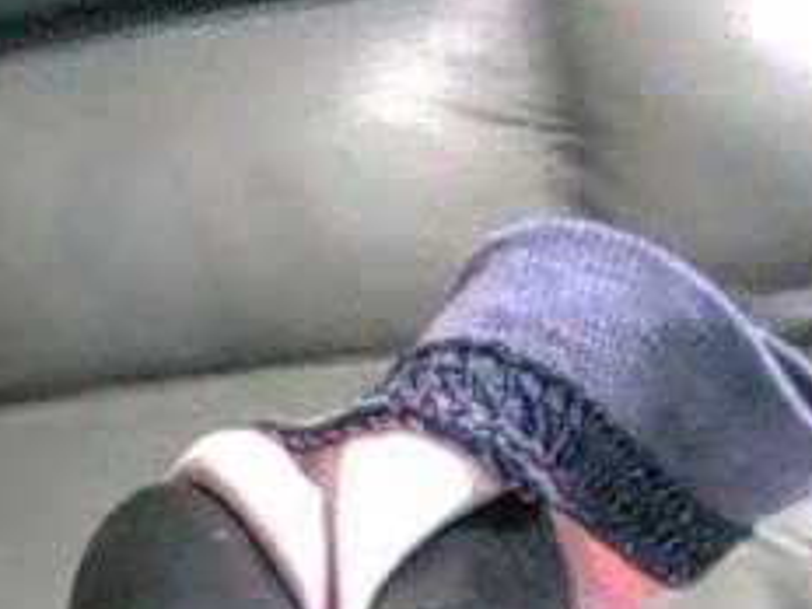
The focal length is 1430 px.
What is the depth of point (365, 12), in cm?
91.7
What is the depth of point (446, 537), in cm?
8.8
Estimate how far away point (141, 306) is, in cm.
89.7
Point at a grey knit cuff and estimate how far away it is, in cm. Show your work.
Pixel: (624, 397)
Opposite edges: (543, 497), (638, 238)
Span in the image = √((638 - 543)² + (497 - 238)²) = 276 px
True span ≈ 1.8 cm
Distance from the camera = focal length · true span / span in the image = 1430 · 1.8 / 276 = 9.3 cm
